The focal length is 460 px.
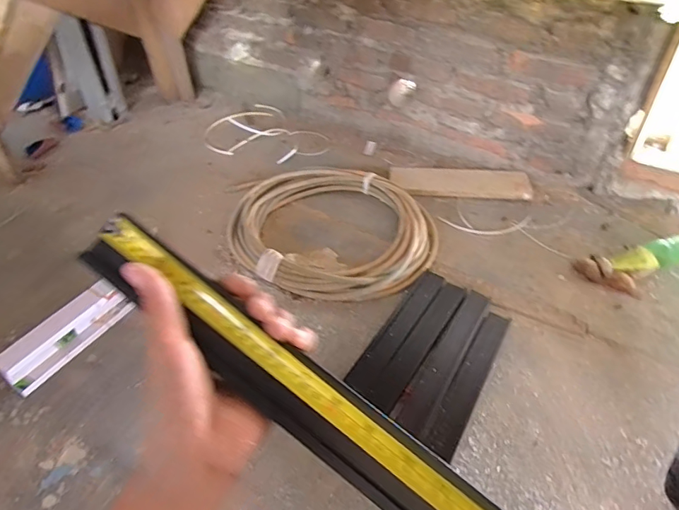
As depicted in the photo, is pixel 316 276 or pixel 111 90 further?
pixel 111 90

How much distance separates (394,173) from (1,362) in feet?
3.05

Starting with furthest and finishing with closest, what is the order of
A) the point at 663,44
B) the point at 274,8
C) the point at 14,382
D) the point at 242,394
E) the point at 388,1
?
1. the point at 274,8
2. the point at 388,1
3. the point at 663,44
4. the point at 14,382
5. the point at 242,394

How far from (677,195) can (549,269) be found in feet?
1.32

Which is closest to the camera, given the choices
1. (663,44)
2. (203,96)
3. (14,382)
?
(14,382)

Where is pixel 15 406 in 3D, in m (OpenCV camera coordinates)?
(-0.539, 0.250, 0.756)

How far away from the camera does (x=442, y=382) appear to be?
782 millimetres

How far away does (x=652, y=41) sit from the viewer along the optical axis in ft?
3.08

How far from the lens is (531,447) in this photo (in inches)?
28.56

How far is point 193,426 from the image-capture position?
266 millimetres

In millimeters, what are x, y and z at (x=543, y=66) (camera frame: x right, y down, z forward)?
(475, -440, 1055)

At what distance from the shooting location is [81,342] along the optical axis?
32.95 inches

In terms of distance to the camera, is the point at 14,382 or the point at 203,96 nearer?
the point at 14,382

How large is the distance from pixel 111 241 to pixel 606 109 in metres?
1.10

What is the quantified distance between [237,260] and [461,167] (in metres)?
0.67

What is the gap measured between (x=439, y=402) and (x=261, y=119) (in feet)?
3.55

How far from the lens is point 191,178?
4.052 ft

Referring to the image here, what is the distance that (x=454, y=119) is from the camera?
1230mm

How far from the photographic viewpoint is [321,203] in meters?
1.16

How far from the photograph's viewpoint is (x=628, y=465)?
70.4 cm

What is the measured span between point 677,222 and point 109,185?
1.42 m

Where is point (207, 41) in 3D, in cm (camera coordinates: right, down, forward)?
(-42.5, -68.6, 142.0)
